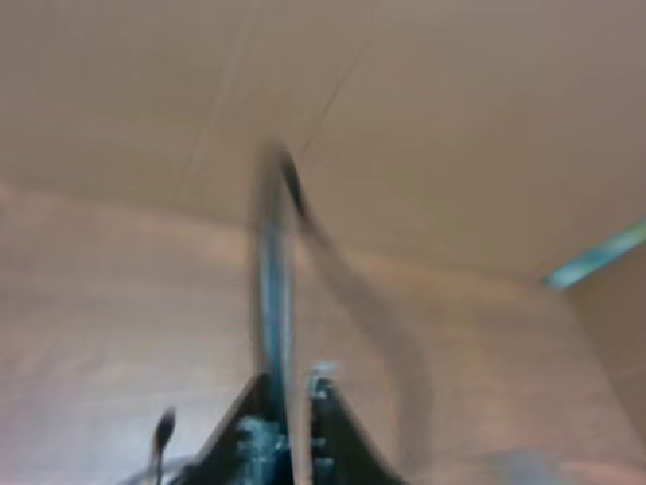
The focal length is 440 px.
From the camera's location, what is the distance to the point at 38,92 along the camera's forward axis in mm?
490

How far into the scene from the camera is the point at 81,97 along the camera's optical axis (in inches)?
19.80

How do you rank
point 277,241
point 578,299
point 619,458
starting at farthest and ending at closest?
point 578,299, point 619,458, point 277,241

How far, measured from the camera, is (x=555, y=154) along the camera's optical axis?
688 millimetres

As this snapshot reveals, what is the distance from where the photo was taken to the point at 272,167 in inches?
25.40

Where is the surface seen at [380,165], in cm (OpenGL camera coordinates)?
(8.4, 11.5, -66.0)

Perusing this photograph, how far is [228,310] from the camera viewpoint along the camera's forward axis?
61.7 cm

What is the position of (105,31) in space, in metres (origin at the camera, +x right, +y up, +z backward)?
(-0.231, 0.224, -0.448)

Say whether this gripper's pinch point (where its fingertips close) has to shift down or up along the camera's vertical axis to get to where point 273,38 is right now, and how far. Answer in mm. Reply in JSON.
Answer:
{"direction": "up", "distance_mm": 259}

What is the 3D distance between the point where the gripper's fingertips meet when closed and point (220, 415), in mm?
481

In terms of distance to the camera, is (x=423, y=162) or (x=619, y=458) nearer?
(x=423, y=162)

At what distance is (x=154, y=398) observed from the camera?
0.503m

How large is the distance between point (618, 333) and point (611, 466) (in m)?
0.264

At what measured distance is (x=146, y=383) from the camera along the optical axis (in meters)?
0.509

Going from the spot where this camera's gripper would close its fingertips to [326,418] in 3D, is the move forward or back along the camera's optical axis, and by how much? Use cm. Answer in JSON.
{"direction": "back", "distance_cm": 2.0}

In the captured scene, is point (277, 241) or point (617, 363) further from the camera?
point (617, 363)

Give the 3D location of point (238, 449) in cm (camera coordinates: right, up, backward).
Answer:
(-1.2, -3.0, -6.2)

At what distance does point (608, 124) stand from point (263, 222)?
21.13 inches

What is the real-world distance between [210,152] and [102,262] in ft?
0.681

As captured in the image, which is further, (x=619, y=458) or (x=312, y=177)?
(x=619, y=458)

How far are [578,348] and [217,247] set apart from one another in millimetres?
780

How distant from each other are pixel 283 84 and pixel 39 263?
38.0cm

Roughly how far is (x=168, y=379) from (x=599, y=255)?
35.05 inches

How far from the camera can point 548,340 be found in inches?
35.93

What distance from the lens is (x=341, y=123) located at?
58.7 cm

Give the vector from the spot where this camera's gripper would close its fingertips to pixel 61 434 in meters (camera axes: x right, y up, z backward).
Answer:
(-0.268, -0.167, -0.344)

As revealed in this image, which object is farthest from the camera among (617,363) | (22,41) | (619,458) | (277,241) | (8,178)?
(617,363)
